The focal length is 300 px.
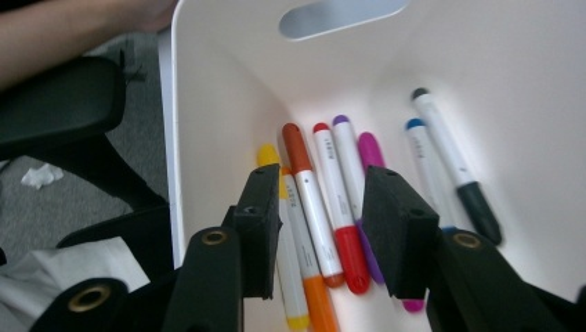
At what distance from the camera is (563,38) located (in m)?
0.146

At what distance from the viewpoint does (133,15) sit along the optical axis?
0.930 ft

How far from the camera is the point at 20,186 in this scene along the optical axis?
1.102 meters

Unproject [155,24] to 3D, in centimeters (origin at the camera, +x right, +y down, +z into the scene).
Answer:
(-14.2, -14.7, 30.9)

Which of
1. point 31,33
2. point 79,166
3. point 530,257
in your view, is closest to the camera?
point 530,257

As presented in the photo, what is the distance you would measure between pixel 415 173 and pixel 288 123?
0.110m

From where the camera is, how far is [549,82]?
0.160m

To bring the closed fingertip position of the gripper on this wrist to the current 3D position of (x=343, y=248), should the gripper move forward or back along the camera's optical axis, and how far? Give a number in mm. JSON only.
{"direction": "forward", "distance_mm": 101}

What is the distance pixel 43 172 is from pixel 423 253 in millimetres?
1406

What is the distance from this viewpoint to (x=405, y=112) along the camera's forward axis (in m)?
0.252

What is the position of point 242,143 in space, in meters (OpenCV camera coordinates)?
(-0.032, -0.015, 0.191)

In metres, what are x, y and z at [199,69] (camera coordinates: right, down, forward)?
(-0.047, -0.049, 0.152)

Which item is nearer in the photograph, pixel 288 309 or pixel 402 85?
pixel 288 309

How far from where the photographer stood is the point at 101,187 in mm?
454

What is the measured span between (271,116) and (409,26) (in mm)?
118

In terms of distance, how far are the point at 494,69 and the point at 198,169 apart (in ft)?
0.644

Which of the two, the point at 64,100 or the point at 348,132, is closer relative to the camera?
the point at 348,132

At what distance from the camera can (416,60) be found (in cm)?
23.1

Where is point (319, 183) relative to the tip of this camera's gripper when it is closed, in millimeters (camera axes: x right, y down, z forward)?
(13, 7, 131)

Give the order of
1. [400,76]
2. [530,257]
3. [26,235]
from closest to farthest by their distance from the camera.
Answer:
[530,257] → [400,76] → [26,235]

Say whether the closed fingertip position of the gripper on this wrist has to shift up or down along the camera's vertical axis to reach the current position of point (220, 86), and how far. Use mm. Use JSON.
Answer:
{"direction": "up", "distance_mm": 53}

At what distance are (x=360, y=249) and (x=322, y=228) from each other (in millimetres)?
30

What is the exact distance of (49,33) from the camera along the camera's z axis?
27.2cm

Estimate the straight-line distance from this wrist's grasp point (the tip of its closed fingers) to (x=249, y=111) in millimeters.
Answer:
116

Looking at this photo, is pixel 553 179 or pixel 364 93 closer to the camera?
pixel 553 179

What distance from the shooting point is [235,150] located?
6.92 inches

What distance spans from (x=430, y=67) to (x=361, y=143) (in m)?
0.081
